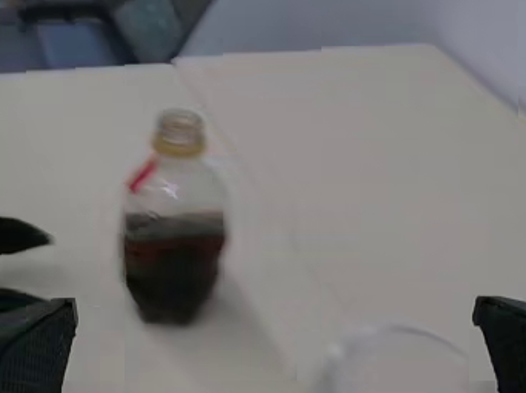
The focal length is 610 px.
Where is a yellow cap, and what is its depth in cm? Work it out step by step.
Pixel: (180, 135)
Edge pixels: (156, 133), (203, 133)
Span in the image = 203 − 156 = 47 px
True span ≈ 2.9 cm
Distance = focal length × true span / span in the image = 610 × 2.9 / 47 = 37.6 cm
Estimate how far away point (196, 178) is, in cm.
37.4
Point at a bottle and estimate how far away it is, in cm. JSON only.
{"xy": [173, 234], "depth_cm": 37.1}
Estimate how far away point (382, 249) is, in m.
0.510
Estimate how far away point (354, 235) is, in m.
0.518
